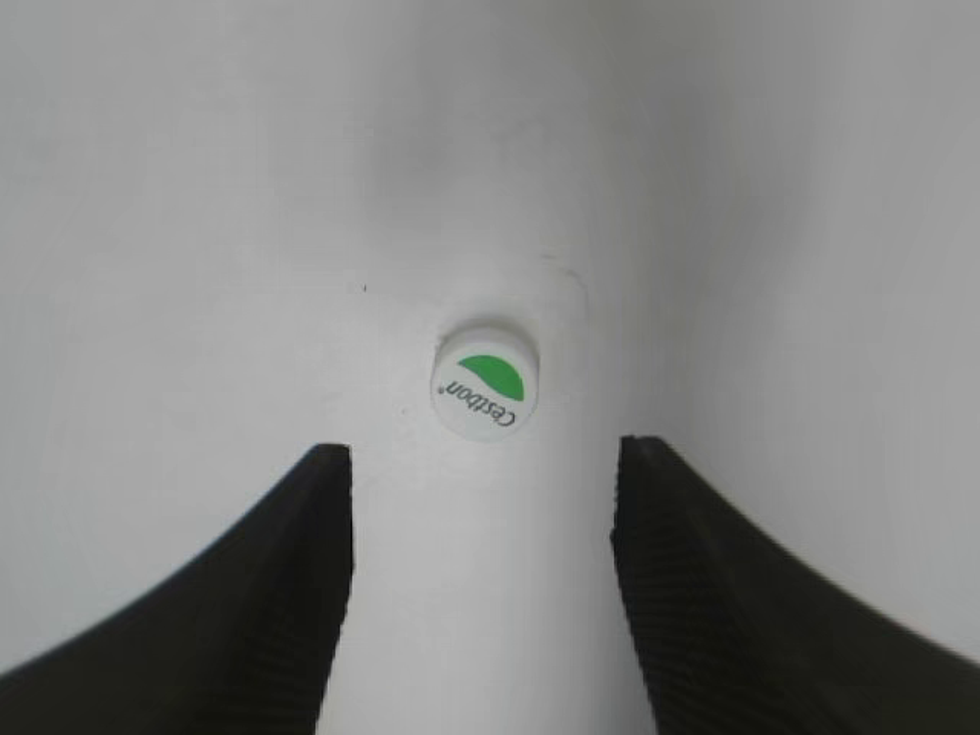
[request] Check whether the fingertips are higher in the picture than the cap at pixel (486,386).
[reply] No.
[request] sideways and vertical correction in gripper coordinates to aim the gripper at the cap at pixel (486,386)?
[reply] Right 0.1 centimetres, down 2.3 centimetres.
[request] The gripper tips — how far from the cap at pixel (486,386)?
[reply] ~8.4 centimetres.
